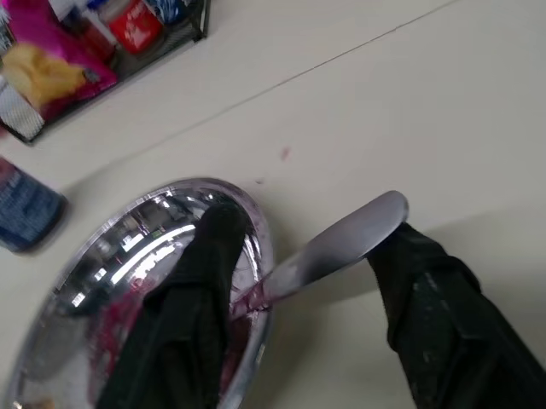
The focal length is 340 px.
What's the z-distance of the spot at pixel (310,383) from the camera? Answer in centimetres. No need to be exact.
The camera is 11 centimetres from the spot at pixel (310,383).

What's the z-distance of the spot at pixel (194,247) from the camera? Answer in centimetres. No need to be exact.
The camera is 9 centimetres from the spot at pixel (194,247).

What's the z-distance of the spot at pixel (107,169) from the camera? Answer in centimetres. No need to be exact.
The camera is 33 centimetres from the spot at pixel (107,169).

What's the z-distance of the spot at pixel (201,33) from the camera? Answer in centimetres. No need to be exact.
The camera is 40 centimetres from the spot at pixel (201,33).

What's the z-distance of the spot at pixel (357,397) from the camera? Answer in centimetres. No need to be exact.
The camera is 10 centimetres from the spot at pixel (357,397).

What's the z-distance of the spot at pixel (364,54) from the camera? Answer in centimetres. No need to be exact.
The camera is 22 centimetres from the spot at pixel (364,54).

